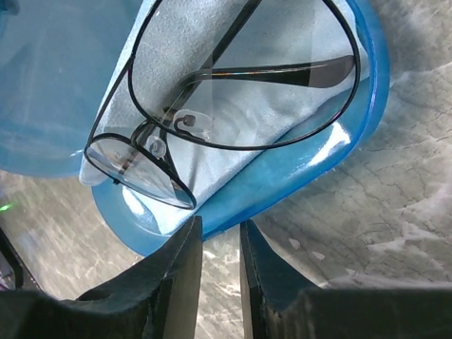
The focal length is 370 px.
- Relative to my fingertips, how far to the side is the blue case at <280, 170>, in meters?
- right 0.021m
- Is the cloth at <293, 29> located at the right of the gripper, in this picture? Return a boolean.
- true
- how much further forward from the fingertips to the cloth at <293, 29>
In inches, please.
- 0.7in
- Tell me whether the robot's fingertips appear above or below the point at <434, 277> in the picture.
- above
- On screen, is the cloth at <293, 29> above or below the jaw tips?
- above
